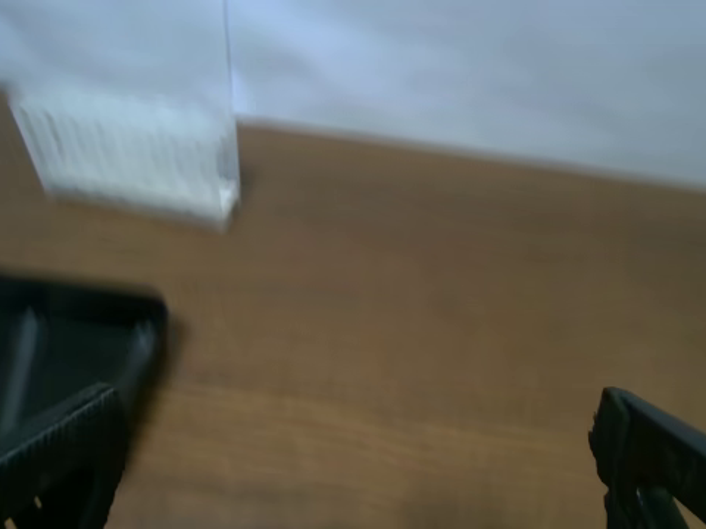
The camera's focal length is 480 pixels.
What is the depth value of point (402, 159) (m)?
Approx. 0.565 m.
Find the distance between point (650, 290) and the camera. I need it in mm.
Approx. 443 mm.
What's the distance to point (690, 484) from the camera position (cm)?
Approx. 6.9 cm.
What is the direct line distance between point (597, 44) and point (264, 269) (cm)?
Approx. 41.9 cm.
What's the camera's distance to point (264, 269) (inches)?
Approx. 16.1 in.
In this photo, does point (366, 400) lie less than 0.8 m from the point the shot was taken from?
Yep.
